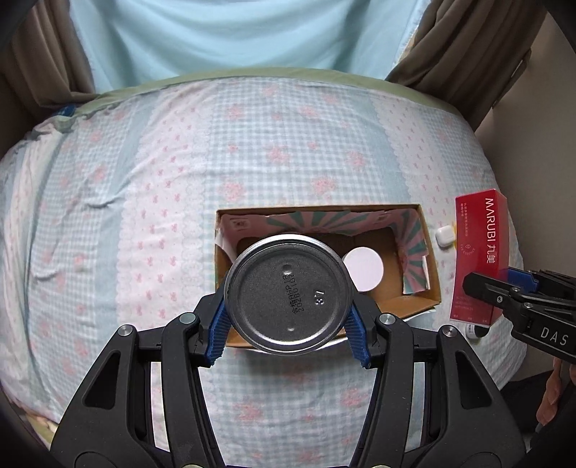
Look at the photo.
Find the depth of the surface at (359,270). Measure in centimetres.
31.6
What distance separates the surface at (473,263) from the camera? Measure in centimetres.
12.9
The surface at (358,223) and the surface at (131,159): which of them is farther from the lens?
surface at (131,159)
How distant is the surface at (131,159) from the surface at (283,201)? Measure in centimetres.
35.9
